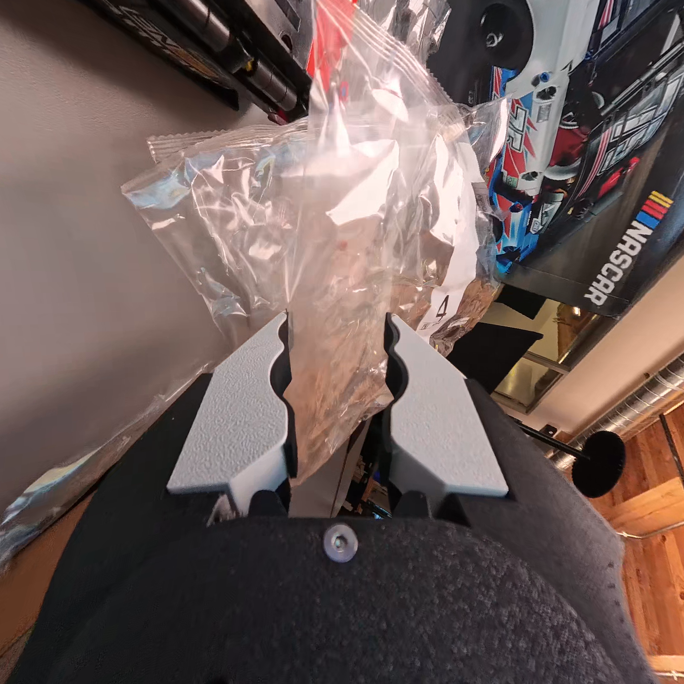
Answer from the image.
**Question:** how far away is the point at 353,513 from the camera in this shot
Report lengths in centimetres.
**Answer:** 395.4

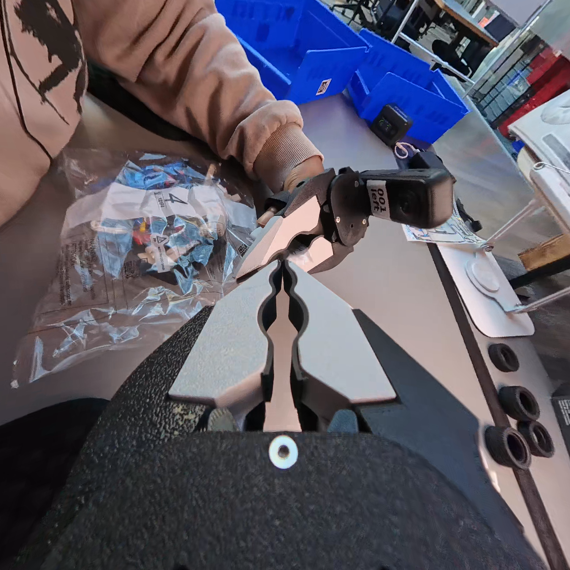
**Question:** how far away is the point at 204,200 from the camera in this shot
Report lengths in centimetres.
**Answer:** 31.5

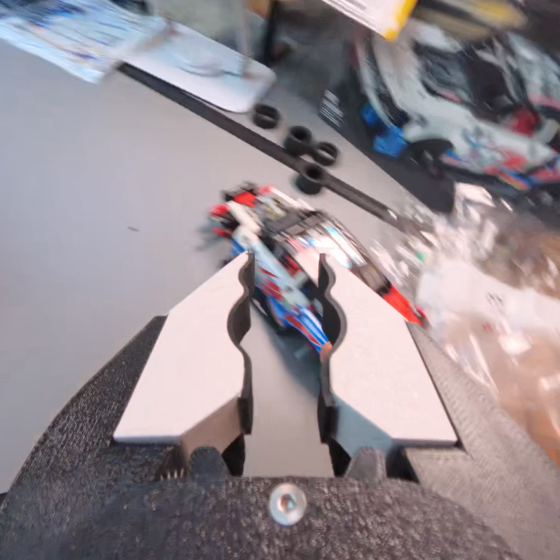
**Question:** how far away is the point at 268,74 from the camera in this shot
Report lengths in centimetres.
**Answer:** 54.9

